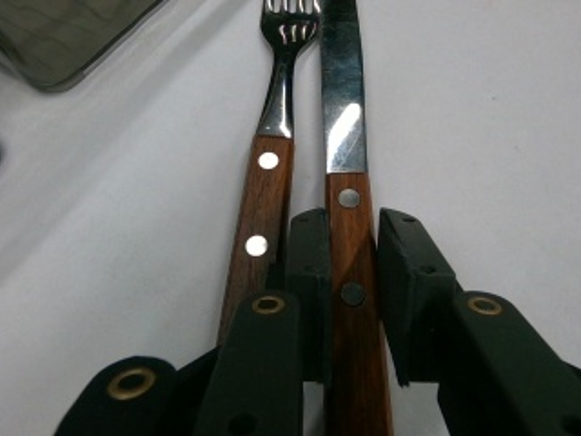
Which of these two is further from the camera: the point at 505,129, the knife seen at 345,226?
point at 505,129
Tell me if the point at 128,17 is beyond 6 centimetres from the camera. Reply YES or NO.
YES
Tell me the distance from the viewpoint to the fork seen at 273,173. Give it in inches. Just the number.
4.6
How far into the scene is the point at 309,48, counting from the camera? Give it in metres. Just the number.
0.150
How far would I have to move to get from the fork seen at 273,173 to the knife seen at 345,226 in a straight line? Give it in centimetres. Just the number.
3.0
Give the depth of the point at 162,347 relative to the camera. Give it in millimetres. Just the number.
107
